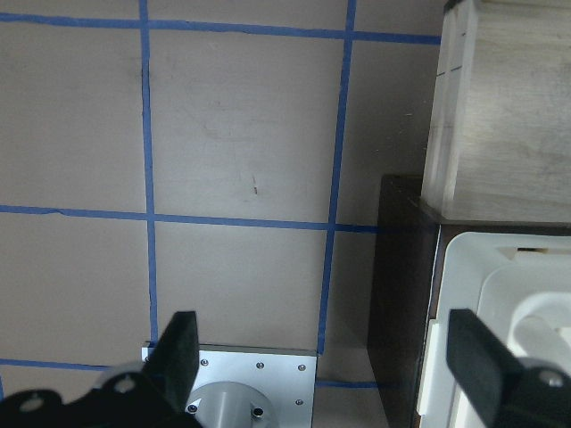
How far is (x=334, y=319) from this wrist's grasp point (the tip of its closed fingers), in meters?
0.444

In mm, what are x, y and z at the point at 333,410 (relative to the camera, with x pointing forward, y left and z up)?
(627, -61, -298)

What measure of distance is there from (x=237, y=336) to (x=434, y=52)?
0.452m

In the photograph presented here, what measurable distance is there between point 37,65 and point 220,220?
28.7 cm

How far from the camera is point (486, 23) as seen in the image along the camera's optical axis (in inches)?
14.87

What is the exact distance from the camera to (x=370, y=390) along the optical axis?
61.6 cm

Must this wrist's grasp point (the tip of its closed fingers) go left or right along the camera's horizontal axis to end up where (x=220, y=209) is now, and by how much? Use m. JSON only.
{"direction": "left", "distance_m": 0.105}

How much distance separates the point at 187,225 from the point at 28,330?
0.939 feet

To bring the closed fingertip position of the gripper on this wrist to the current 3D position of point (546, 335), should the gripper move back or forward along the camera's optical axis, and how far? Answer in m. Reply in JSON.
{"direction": "forward", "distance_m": 0.065}

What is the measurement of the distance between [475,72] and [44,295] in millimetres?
602

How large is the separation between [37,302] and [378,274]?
0.471 meters

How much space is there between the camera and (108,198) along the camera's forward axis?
0.541 m

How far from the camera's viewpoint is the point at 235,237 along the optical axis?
1.818 feet

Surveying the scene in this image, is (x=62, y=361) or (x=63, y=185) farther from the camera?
(x=62, y=361)

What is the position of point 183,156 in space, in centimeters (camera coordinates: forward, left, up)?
(52.6, 13.8, 7.1)

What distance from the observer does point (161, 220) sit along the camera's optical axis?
1.800ft

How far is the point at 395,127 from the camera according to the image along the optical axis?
515 millimetres

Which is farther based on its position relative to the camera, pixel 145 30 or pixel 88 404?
pixel 145 30

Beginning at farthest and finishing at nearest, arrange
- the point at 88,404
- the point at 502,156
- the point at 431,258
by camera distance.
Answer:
the point at 502,156 → the point at 431,258 → the point at 88,404

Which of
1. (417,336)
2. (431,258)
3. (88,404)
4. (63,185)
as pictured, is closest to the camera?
(88,404)

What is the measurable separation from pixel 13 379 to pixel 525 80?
30.24 inches

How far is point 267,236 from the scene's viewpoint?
554 millimetres

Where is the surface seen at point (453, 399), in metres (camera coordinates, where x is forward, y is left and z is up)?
(0.314, -0.121, -0.141)

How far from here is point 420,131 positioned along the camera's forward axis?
1.694 feet

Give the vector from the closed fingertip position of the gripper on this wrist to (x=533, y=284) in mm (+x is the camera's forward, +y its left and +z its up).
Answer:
(82, -128, -3)

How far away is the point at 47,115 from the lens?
0.513 meters

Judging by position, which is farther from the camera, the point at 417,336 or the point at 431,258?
the point at 417,336
